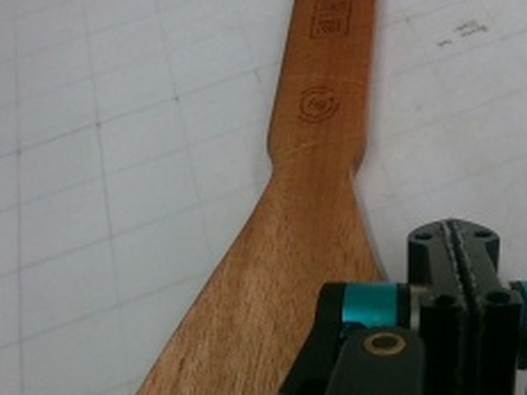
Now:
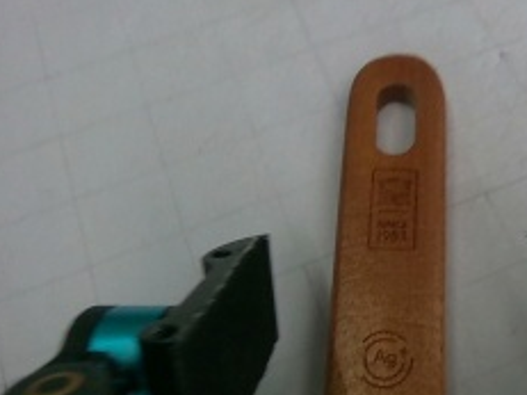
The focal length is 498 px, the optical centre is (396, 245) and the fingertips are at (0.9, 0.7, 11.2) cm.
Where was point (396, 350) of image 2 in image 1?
[326, 98]
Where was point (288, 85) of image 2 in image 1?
out of view
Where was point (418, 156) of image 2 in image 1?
out of view
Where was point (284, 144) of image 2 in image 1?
out of view
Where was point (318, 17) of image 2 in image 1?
out of view
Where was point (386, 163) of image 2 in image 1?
out of view
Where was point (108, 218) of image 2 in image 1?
[110, 45]
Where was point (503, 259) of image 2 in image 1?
[416, 60]
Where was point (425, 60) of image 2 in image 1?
out of view
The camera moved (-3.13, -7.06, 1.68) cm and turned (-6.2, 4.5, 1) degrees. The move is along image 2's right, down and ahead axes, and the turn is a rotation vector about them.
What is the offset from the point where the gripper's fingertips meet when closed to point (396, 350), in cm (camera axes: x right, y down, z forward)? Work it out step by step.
Match in image 1: (326, 98)
Lens distortion: small
With the camera's turn undone = (326, 98) rotated by (6.2, -4.5, -1) degrees = (279, 36)
Parallax in y = 36 − 350 = -314 px
Pixels from centre = 36 − 245 = -209 px
Depth = (focal length × move down − pixels from centre × move ahead) / parallax = (498 × (-7.06) − (-209) × 1.68) / (-314) = (-3515.88 − (-351.12)) / (-314) = -3164.76 / (-314) = 10.1 cm
Right of the camera = (x − centre x) × depth / focal length = (396 − 396) × 10.1 / 498 = 0.0 cm
Down from the camera = (y − centre y) × depth / focal length = (350 − 245) × 10.1 / 498 = 2.1 cm
Offset = (right, down, depth) − fingertips = (0.0, 2.1, 10.1) − (0.9, 0.7, 11.2) = (-0.9, 1.4, -1.1) cm
If I closed now, would that point be between the fingertips? maybe
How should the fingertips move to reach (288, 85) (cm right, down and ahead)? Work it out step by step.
Match in image 1: out of view, so can't triangulate
Depth ≈ 13.5 cm
Right of the camera = (x − centre x) × depth / focal length = (288 − 396) × 13.5 / 498 = -2.9 cm
Down from the camera = (y − centre y) × depth / focal length = (85 − 245) × 13.5 / 498 = -4.3 cm
Offset = (right, down, depth) − fingertips = (-2.9, -4.3, 13.5) − (0.9, 0.7, 11.2) = (-3.8, -5.0, 2.3) cm
If I closed now, would that point be between the fingertips? no
